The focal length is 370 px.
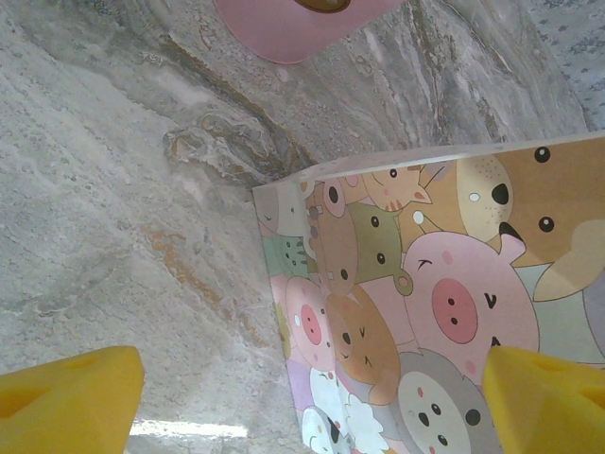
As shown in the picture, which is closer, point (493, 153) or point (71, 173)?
point (493, 153)

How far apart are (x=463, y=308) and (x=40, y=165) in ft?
0.712

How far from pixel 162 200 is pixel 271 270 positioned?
0.300 ft

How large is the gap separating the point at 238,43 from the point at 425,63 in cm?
22.5

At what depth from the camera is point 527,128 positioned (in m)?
0.550

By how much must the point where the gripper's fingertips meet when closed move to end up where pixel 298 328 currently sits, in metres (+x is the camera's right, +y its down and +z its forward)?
(-0.008, 0.037, 0.172)

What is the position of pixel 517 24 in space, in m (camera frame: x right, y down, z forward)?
(0.304, -0.294, 0.530)

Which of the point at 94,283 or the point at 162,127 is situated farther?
the point at 162,127

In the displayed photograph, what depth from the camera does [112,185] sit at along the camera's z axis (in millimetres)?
213

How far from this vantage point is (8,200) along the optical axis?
0.604 feet

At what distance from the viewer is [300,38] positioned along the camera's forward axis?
0.242m

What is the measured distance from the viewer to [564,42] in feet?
2.022

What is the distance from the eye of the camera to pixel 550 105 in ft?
1.985

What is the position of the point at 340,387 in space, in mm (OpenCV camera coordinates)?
(21, 102, 236)

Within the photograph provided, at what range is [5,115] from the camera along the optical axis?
183 millimetres

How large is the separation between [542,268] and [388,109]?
0.888 ft

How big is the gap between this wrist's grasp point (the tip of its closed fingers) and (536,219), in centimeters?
8.5

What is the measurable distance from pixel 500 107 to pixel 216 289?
456 mm

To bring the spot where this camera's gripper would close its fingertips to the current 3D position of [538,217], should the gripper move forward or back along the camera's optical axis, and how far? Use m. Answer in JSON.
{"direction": "forward", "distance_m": 0.024}

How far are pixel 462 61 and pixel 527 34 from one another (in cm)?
20.1

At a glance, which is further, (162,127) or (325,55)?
(325,55)

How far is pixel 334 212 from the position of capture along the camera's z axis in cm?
20.0

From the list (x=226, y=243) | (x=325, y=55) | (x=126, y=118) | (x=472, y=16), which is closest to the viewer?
(x=126, y=118)

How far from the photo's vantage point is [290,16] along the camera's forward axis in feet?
0.727

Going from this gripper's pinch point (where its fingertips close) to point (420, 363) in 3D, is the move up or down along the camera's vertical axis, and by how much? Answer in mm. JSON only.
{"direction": "down", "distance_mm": 29}

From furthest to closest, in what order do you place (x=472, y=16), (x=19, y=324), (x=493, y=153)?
(x=472, y=16), (x=19, y=324), (x=493, y=153)

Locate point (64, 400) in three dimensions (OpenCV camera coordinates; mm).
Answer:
(-44, 31, 66)
